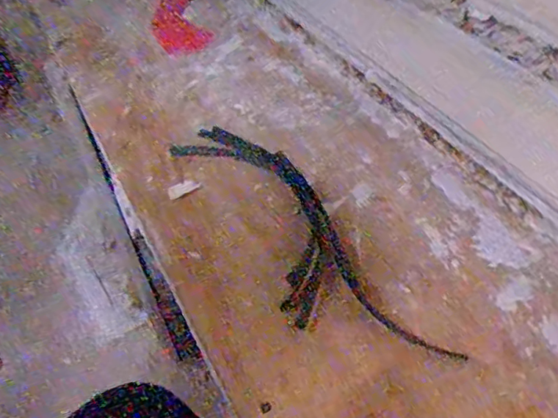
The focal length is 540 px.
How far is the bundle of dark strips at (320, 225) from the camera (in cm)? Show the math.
Edge pixels: (171, 146), (467, 359)
True size ≈ 33.3 cm
Apparent size = √((467 - 171)² + (359 - 146)²) = 365 px
Distance = focal length × true size / apparent size = 540 × 33.3 / 365 = 49.3 cm
